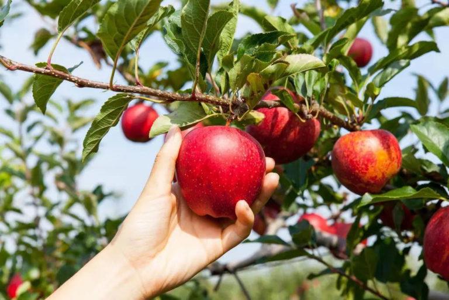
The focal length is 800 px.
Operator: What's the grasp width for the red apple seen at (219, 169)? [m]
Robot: 0.082
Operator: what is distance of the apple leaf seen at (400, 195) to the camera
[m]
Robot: 0.740
